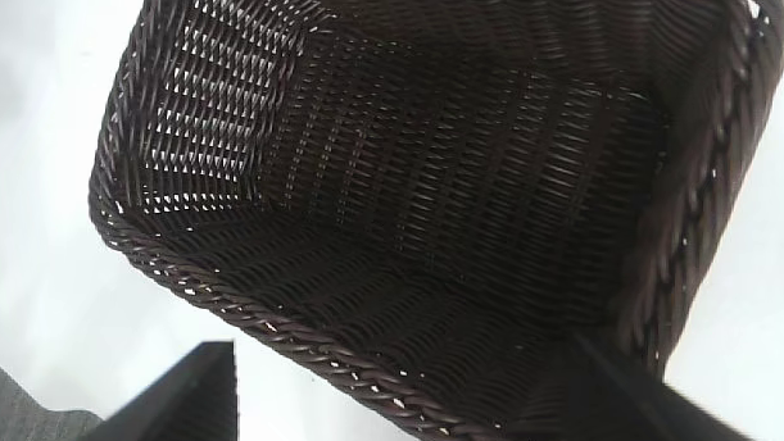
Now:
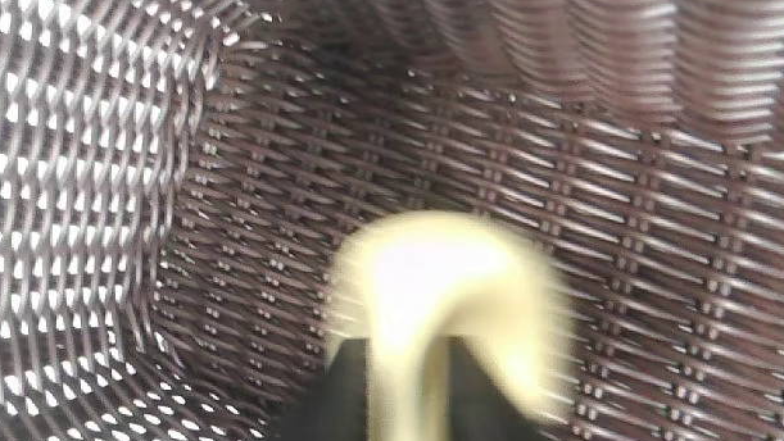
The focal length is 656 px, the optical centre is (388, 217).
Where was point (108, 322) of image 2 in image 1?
[234, 180]
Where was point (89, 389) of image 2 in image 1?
[223, 209]
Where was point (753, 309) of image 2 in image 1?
[570, 164]
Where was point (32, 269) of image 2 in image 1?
[201, 141]
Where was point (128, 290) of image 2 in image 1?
[246, 165]
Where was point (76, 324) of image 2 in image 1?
[218, 176]
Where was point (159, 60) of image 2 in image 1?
[274, 36]
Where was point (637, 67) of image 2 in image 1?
[502, 32]
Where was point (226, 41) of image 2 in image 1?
[310, 29]
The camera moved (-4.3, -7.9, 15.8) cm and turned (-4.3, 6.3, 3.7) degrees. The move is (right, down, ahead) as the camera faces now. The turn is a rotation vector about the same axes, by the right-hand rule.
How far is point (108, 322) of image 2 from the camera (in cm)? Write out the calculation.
Match in image 1: (234, 180)
Lens distortion: small
Corrected for the turn = (234, 180) rotated by (4.3, -6.3, -3.7) degrees = (150, 141)
Shift in y = 141 − 322 = -181 px
Pixels from centre = 141 − 217 = -76 px
Depth = (focal length × move down − pixels from centre × move ahead) / shift = (656 × (-7.9) − (-76) × 15.8) / (-181) = (-5182.4 − (-1200.8)) / (-181) = -3981.6 / (-181) = 22.0 cm
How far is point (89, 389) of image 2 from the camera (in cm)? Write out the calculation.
Match in image 1: (223, 209)
Lens distortion: small
Corrected for the turn = (223, 209) rotated by (4.3, -6.3, -3.7) degrees = (141, 172)
Shift in y = 172 − 389 = -217 px
Pixels from centre = 172 − 217 = -45 px
Depth = (focal length × move down − pixels from centre × move ahead) / shift = (656 × (-7.9) − (-45) × 15.8) / (-217) = (-5182.4 − (-711)) / (-217) = -4471.4 / (-217) = 20.6 cm
